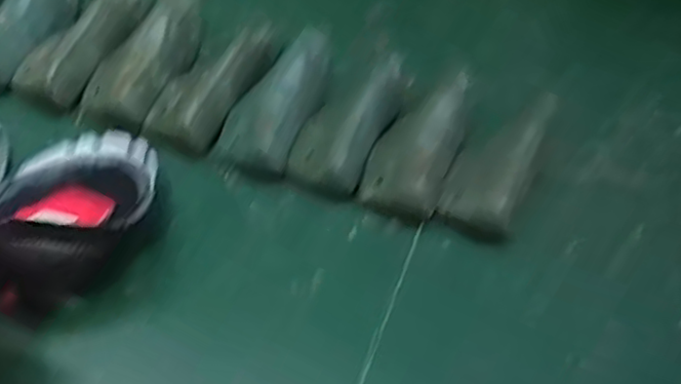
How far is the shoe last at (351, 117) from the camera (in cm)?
68.5
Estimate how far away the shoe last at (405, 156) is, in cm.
66.3
